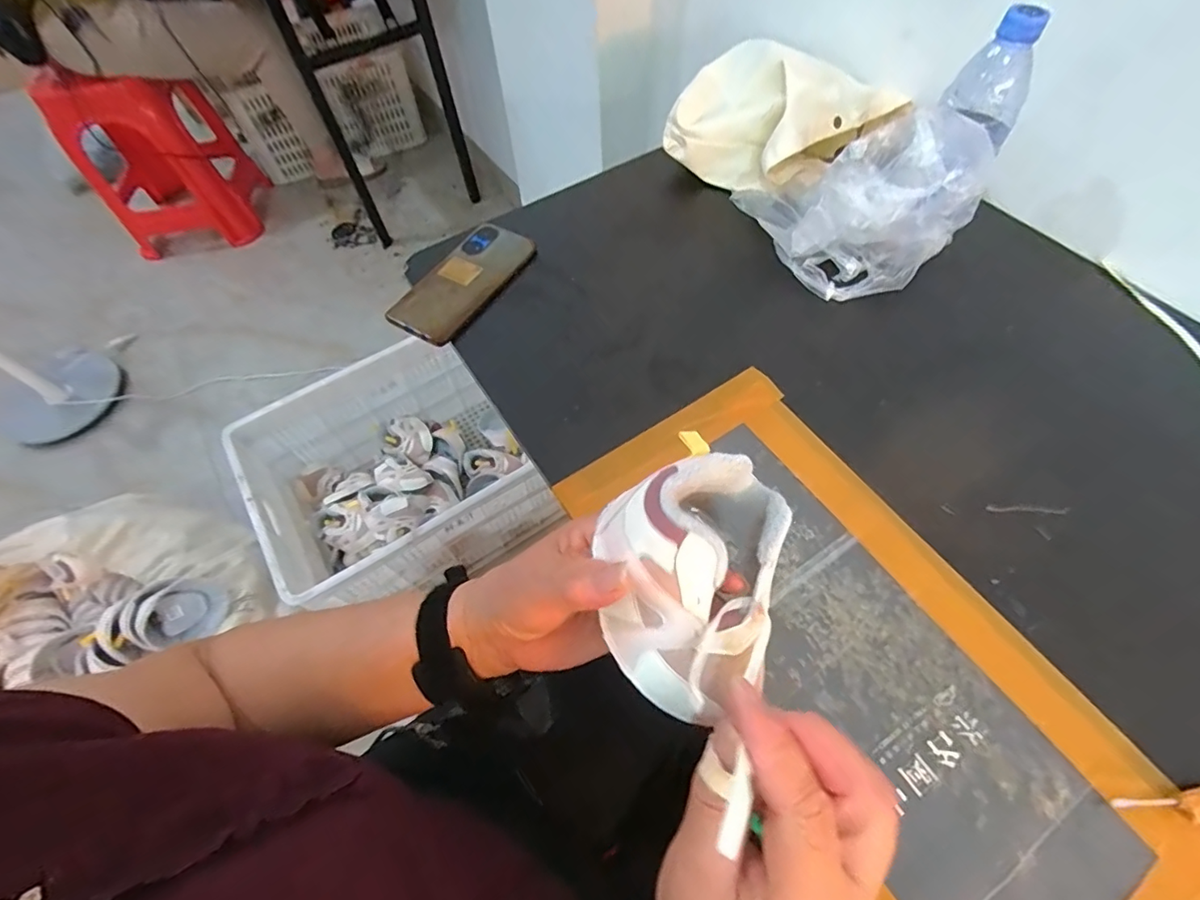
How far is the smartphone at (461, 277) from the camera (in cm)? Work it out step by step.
Edges: (513, 231), (411, 334)
Real span across the line of sight ≈ 14.9 cm
Span in pixels = √((513 - 411)² + (334 - 231)²) = 145 px
Focal length ≈ 520 px
Depth = focal length · real span / span in pixels = 520 · 14.9 / 145 = 53.4 cm
